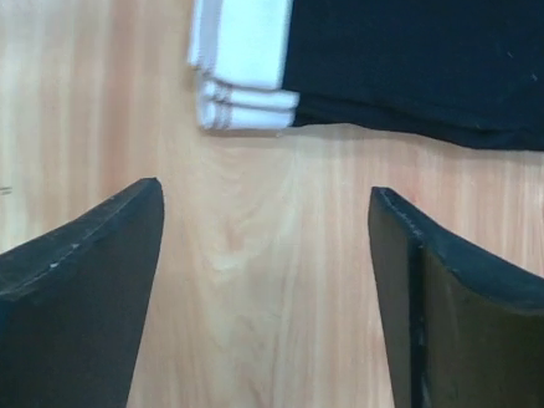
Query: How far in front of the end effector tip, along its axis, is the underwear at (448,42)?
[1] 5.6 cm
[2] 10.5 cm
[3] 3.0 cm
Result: 2
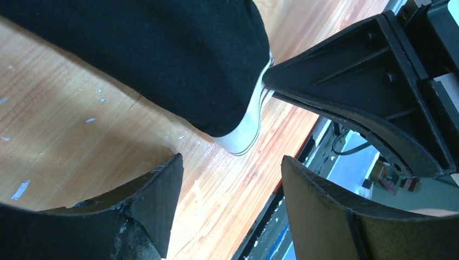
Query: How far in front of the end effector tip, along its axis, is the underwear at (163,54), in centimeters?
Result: 1.9 cm
